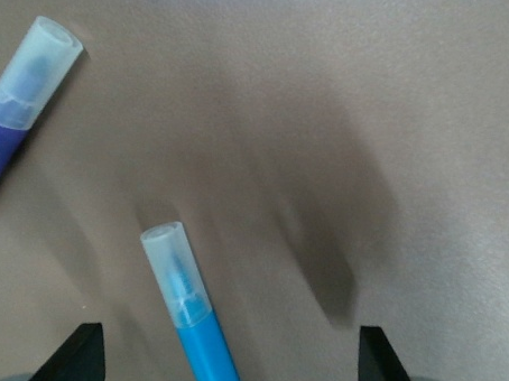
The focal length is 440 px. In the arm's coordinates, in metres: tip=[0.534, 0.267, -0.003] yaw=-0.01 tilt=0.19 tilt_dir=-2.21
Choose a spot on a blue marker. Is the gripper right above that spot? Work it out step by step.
Blue marker: pixel (206, 358)
Where the gripper would land: (237, 331)
Error right in the picture ≈ -0.011 m
Error up in the picture ≈ -0.005 m
Picture right, in the arm's axes = (cos(yaw), sin(yaw)) = (cos(-0.01), sin(-0.01)) = (1.000, -0.010)
Picture up, in the arm's axes = (-sin(yaw), cos(yaw)) = (0.010, 1.000)
Move = error right × picture right + error up × picture up = -0.011 × (1.000, -0.010) + (-0.005) × (0.010, 1.000) = (-0.011, -0.005) m
New position = tip + move = (0.534, 0.267) + (-0.011, -0.005) = (0.523, 0.262) m
Distance to move = √((-0.011)² + (-0.005)²) = 0.012 m
Lined up (within 0.02 m)? 0.012 < 0.02, so yes
